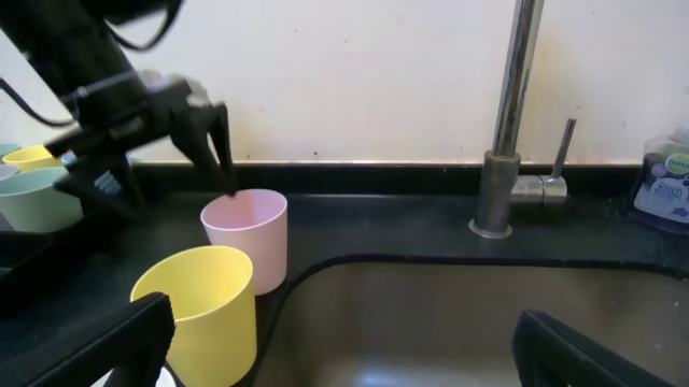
**How much reach is still needed along the approach axis to get level with the faucet at pixel (516, 128)? Tell me briefly.**
Around 25.9 centimeters to go.

**Does the faucet at pixel (516, 128) lie on the left-hand or right-hand side of the gripper? Tell me briefly.**
Right.

